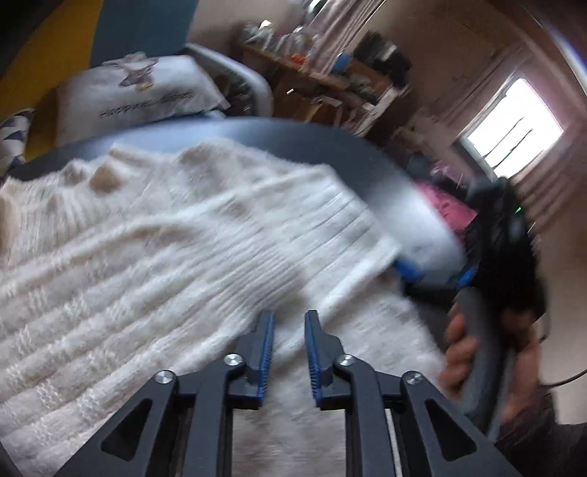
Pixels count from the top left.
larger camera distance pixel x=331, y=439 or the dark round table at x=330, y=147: The dark round table at x=330, y=147
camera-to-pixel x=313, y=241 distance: 17 cm
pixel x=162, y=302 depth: 9 cm
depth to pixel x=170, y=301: 9 cm
